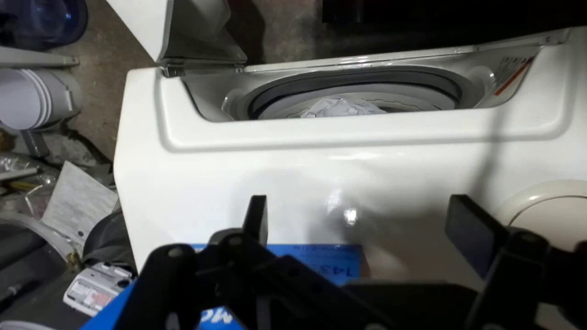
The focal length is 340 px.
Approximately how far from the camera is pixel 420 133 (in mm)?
445

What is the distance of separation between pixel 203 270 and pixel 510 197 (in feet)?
1.417

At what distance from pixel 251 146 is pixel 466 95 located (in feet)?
1.504

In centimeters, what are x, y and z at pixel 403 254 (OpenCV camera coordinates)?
(15.1, 12.3, 47.5)

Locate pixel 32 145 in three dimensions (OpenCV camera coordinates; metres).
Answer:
(-1.317, -0.107, 1.683)

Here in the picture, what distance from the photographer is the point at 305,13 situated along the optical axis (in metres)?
1.365

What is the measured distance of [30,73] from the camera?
149.6 centimetres

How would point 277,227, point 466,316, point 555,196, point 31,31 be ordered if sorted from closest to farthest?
1. point 466,316
2. point 555,196
3. point 277,227
4. point 31,31

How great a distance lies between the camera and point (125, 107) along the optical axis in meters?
0.553

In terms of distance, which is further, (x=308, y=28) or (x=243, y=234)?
(x=308, y=28)

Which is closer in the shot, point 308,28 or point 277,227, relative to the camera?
point 277,227

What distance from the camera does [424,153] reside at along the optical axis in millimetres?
435

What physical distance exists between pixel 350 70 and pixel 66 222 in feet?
4.029

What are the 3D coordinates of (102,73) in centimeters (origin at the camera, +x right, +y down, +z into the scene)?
(-94.6, -46.3, 165.2)

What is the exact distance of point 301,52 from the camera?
1.408 meters

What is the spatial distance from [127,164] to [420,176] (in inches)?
17.24

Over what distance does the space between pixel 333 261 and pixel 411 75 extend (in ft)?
2.056

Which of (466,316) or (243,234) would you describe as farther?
(243,234)

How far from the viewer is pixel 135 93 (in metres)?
0.559

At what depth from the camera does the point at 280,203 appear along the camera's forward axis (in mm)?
492

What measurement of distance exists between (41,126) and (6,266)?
0.691m

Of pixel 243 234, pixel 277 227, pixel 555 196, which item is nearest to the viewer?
pixel 243 234

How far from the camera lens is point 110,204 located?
49.89 inches
